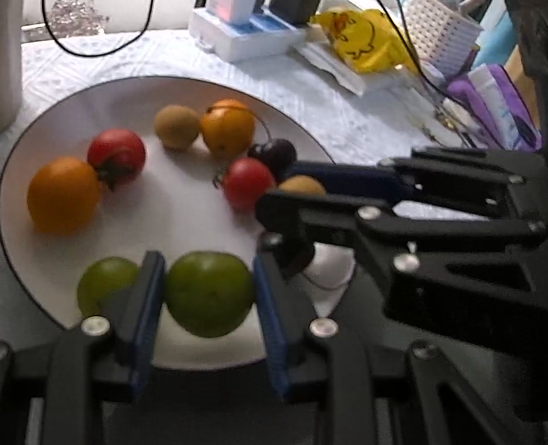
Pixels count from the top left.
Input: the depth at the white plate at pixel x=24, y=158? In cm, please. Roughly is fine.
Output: 13
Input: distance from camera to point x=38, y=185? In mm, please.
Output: 116
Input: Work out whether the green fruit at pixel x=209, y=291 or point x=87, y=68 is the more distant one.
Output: point x=87, y=68
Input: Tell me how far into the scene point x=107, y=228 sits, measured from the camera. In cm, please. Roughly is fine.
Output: 15
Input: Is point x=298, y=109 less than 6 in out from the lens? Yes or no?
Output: No
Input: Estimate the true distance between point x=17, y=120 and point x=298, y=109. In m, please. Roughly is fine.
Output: 0.22
